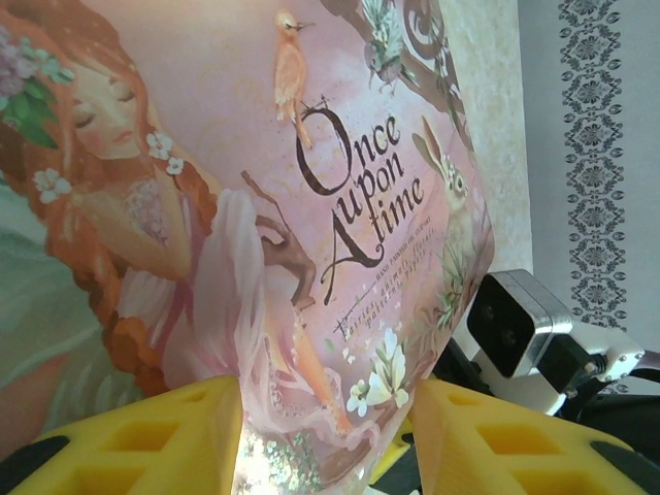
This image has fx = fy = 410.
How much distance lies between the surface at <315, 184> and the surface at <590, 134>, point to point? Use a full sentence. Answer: Measured point to point, the surface at <315, 184> and the surface at <590, 134> are 618 millimetres apart.
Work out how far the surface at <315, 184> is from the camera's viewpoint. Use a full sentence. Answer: From the viewpoint of this photo, the surface at <315, 184> is 124 millimetres away.
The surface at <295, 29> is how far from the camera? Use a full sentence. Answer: Relative to the camera, the surface at <295, 29> sits at a depth of 117 millimetres.
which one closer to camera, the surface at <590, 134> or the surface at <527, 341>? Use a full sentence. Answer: The surface at <590, 134> and the surface at <527, 341> differ in depth, and the closer of them is the surface at <527, 341>.
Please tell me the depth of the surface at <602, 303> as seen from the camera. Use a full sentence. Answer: The surface at <602, 303> lies at roughly 612 millimetres from the camera.
